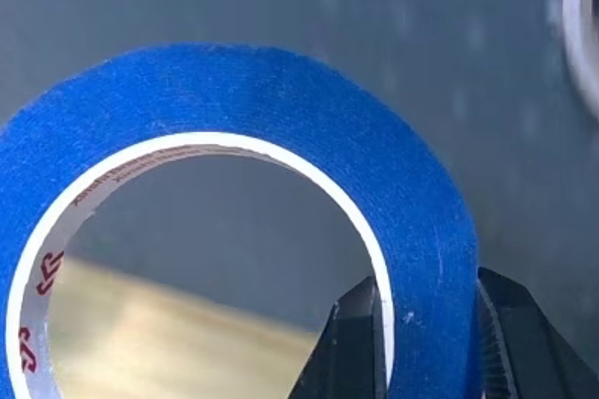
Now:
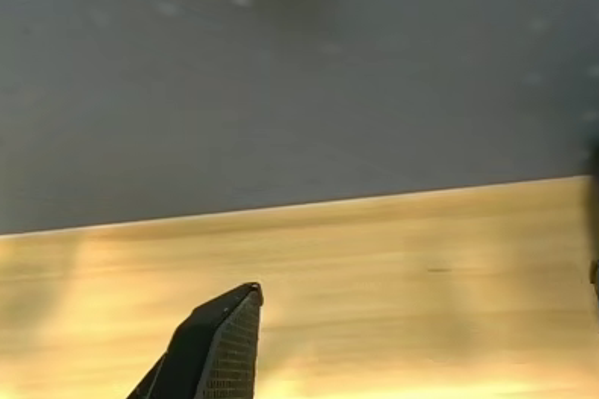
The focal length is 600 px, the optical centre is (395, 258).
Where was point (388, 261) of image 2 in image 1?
out of view
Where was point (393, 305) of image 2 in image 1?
out of view
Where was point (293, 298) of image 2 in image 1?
out of view
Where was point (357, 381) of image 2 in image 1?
out of view
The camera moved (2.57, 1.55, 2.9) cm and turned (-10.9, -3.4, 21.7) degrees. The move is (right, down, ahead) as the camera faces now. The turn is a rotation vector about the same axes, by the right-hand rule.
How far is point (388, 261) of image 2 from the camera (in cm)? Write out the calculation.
In image 1: out of view, so can't triangulate
Depth by eye ~ 26.9 cm
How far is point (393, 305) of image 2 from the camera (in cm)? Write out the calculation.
In image 1: out of view, so can't triangulate
Depth by eye ~ 26.1 cm
